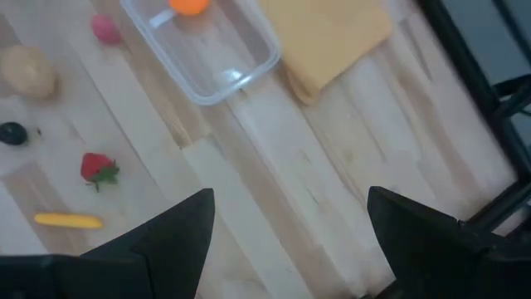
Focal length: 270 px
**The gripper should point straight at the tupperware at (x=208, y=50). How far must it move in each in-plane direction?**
8.5 cm to the left and 5.6 cm up to line up with the tupperware at (x=208, y=50).

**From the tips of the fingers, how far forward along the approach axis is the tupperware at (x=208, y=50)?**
26.8 cm ahead.

